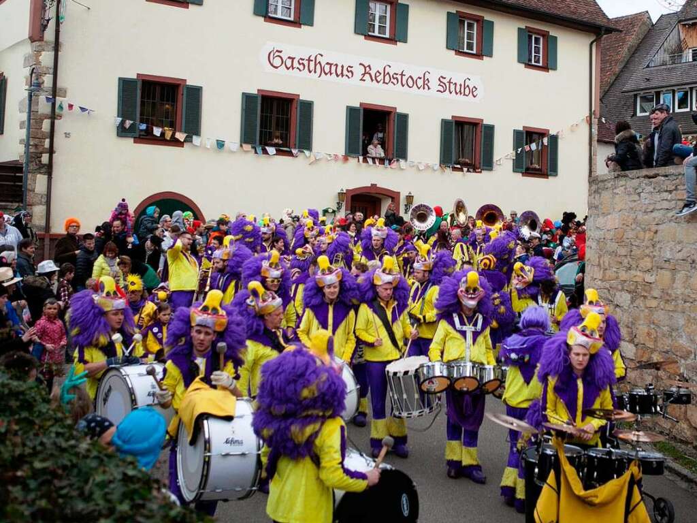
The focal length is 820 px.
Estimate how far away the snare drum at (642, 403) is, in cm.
644.9
